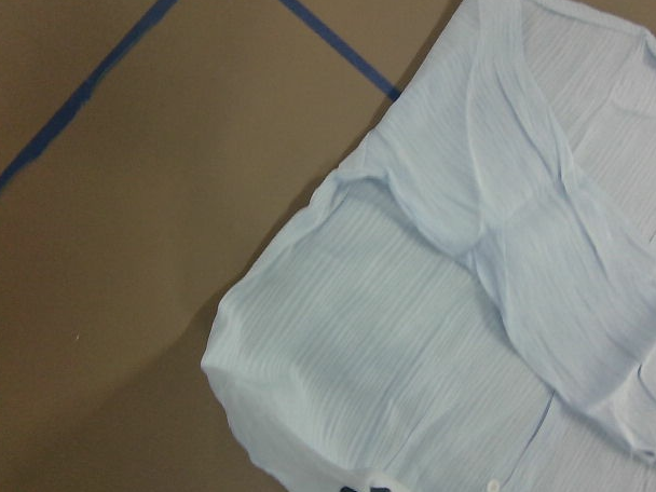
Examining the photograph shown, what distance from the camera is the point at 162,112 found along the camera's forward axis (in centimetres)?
33.9

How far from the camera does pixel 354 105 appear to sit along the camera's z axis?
379 mm

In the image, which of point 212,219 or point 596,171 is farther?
point 596,171

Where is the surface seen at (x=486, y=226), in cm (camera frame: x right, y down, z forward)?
(12.6, -1.6, 40.0)

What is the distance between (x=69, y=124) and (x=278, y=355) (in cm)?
20.5

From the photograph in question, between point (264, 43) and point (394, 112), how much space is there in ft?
0.355

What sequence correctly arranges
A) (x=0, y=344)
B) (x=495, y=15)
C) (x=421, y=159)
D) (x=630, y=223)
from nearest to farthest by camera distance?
(x=0, y=344) < (x=421, y=159) < (x=495, y=15) < (x=630, y=223)

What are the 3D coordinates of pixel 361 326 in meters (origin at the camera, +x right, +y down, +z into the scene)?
(0.025, 0.059, 0.368)

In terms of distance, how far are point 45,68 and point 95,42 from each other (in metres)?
0.035

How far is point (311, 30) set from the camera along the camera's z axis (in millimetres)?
372

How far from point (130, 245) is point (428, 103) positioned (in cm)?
24.6

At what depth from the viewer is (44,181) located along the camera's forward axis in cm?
31.7

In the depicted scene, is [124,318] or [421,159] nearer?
[124,318]

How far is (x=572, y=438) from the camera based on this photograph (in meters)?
0.414

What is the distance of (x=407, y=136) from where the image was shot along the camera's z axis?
386mm

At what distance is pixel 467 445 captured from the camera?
0.384 m

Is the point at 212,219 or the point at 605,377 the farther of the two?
the point at 605,377

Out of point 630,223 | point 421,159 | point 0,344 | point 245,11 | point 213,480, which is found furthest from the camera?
point 630,223

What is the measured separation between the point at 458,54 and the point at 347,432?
306mm

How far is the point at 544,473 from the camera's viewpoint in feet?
1.325

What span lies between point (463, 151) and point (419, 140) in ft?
0.132

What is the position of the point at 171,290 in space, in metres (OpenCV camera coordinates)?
(-0.105, 0.030, 0.335)

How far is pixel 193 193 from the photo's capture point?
1.123 feet
